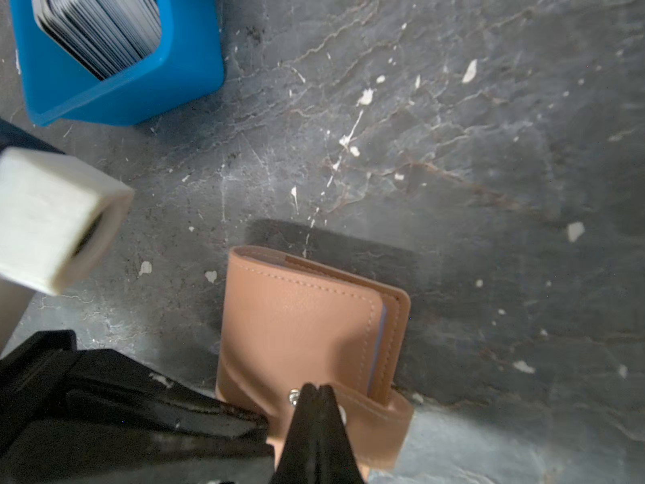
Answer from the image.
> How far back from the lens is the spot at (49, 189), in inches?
2.6 in
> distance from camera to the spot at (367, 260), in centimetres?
11.7 cm
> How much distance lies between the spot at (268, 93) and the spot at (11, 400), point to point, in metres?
0.141 m
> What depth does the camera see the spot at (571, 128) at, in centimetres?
9.0 cm
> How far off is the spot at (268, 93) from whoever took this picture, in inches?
5.0 in
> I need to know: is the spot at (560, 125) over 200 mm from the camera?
no
